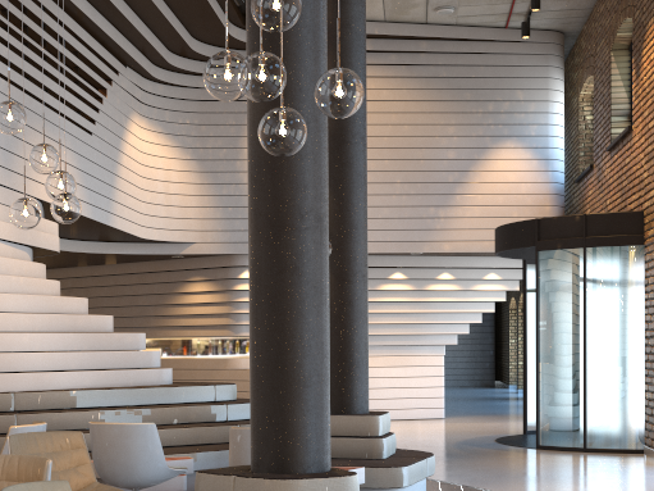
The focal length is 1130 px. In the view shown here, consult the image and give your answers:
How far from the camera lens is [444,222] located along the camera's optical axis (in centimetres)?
1794

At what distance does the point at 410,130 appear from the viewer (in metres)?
18.0

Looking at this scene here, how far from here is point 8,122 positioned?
5.65 m

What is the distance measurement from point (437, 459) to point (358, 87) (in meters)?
9.20

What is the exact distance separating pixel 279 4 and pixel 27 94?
8.72m

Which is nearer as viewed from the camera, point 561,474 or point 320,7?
point 320,7

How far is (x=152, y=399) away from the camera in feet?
34.6

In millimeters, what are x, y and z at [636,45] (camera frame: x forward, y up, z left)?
(14079, 2310, -3619)

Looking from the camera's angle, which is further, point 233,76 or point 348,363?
point 348,363

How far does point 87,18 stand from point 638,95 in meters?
6.56

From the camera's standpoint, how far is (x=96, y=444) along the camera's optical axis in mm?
7887

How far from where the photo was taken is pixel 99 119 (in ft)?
47.3

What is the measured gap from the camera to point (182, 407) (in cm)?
1052

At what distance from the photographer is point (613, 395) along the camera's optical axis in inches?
523

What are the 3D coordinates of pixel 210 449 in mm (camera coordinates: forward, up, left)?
(9923, -1814, 1036)

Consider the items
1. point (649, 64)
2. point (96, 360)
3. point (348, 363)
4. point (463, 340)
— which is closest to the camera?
point (348, 363)

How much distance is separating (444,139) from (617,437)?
20.8ft

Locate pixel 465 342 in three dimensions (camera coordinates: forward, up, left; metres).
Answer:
(34.53, -2.97, -4.16)

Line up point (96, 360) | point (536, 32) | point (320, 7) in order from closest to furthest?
1. point (320, 7)
2. point (96, 360)
3. point (536, 32)

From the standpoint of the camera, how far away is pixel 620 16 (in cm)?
1515

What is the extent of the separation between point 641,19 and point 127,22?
619 cm

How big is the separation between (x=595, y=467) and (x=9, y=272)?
624 cm

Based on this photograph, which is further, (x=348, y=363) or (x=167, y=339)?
(x=167, y=339)
